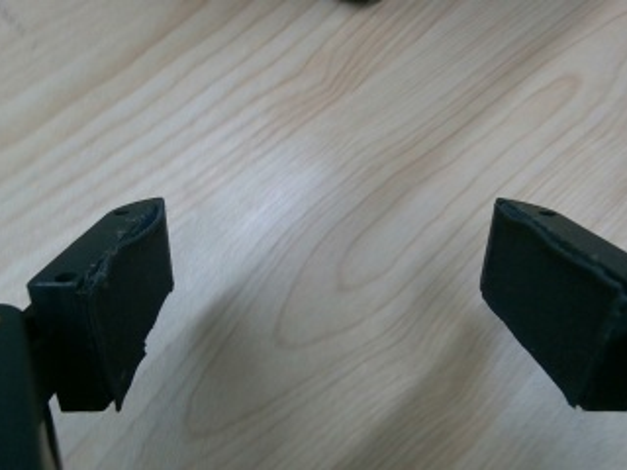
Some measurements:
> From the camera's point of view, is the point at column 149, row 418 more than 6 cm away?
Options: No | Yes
Yes
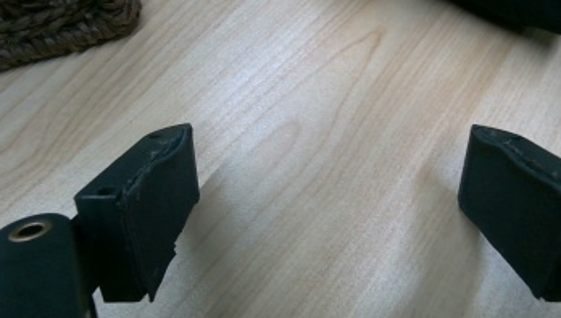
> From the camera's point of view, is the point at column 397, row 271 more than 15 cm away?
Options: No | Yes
No
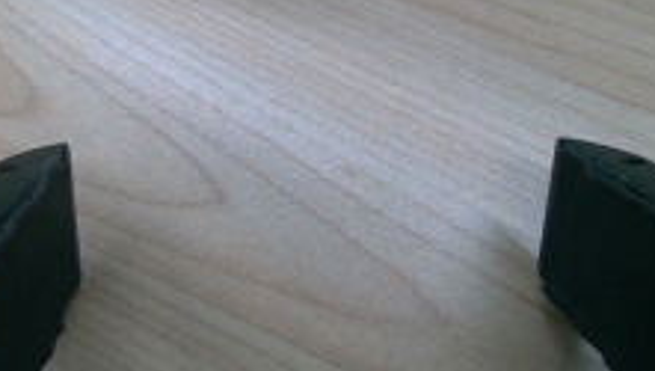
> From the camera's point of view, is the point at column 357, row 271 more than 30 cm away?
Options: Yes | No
No
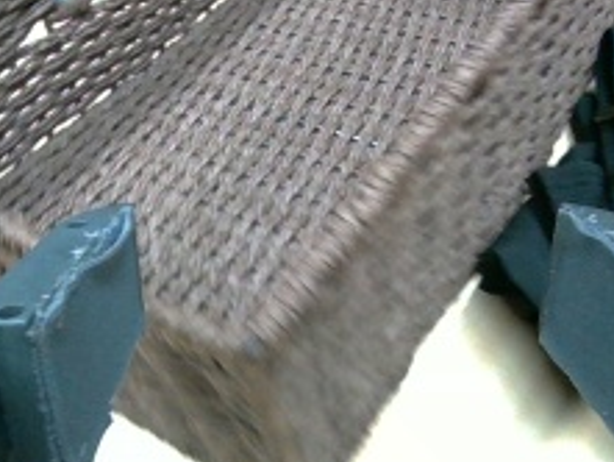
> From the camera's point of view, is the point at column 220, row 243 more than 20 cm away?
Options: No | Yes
Yes
